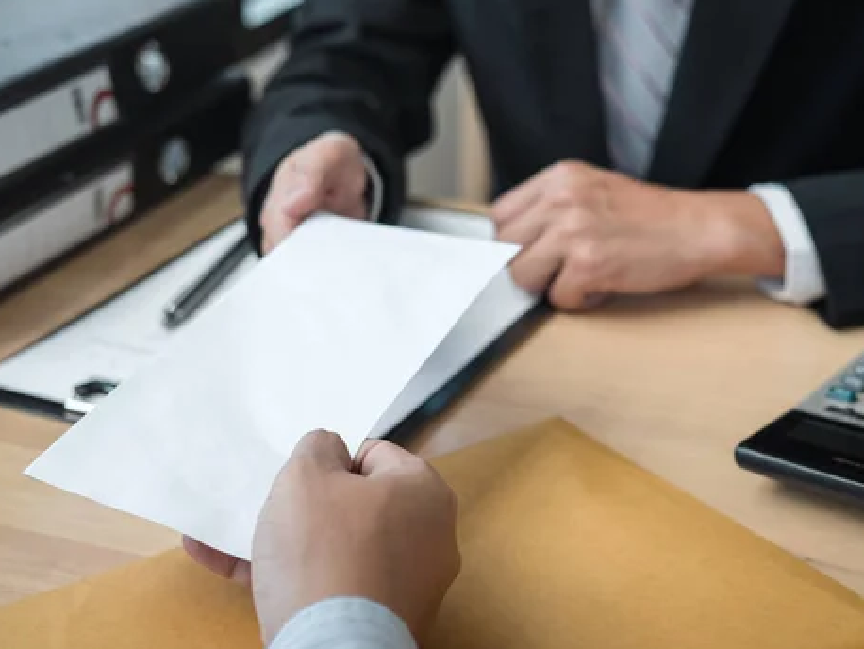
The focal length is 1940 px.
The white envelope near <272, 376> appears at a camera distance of eighty-one centimetres.
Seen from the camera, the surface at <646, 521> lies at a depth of seventy-seven centimetres.
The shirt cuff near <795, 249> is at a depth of ninety-five centimetres.
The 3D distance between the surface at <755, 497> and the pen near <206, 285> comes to thirty-one centimetres.
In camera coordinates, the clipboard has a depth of ninety-three centimetres.
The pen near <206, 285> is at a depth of ninety-six centimetres.
